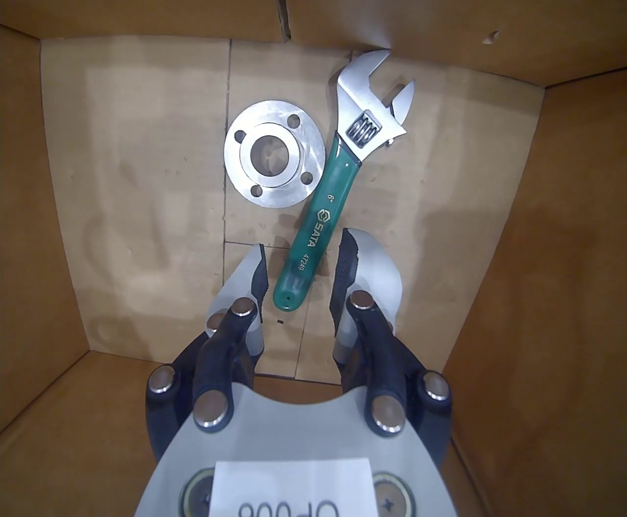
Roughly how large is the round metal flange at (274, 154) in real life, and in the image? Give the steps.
Actual size ≈ 5.3 cm
Endpoints: (274, 100), (274, 207)
Apparent size = 207 - 100 = 107 px
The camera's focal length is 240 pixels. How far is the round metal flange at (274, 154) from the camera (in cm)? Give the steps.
Depth = focal length · actual size / apparent size = 240 · 5.3 / 107 = 11.9 cm
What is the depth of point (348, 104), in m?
0.111
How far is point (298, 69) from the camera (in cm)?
11.4
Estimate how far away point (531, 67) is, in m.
0.098
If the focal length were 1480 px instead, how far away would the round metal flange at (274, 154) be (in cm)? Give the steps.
Depth = focal length · actual size / apparent size = 1480 · 5.3 / 107 = 73.3 cm
